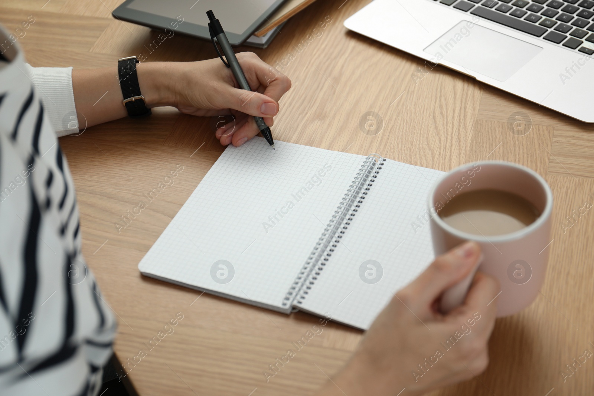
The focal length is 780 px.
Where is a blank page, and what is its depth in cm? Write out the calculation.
Position in the image: (252, 221)
Edges: (170, 281), (347, 153)
Size in the image = √((347 - 170)² + (281 - 153)²) = 218 px
Actual size ≈ 17.4 cm
Distance from the camera = focal length · actual size / size in the image = 780 · 17.4 / 218 = 62.3 cm
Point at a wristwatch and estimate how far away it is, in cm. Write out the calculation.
Position in the image: (131, 88)
Edges: (124, 57), (138, 116)
Size in the image = √((138 - 124)² + (116 - 57)²) = 61 px
Actual size ≈ 5.6 cm
Distance from the camera = focal length · actual size / size in the image = 780 · 5.6 / 61 = 71.6 cm
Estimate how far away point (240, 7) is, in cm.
78.2
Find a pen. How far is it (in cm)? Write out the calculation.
Position in the image: (234, 68)
Edges: (207, 10), (274, 147)
Size in the image = √((274 - 207)² + (147 - 10)²) = 153 px
Actual size ≈ 13.5 cm
Distance from the camera = focal length · actual size / size in the image = 780 · 13.5 / 153 = 68.8 cm
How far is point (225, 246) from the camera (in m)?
0.608
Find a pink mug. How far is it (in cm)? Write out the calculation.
Position in the image: (503, 249)
Edges: (481, 161), (516, 311)
Size in the image = √((516 - 481)² + (311 - 161)²) = 154 px
Actual size ≈ 9.9 cm
Distance from the camera = focal length · actual size / size in the image = 780 · 9.9 / 154 = 50.1 cm
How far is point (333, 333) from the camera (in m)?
0.559
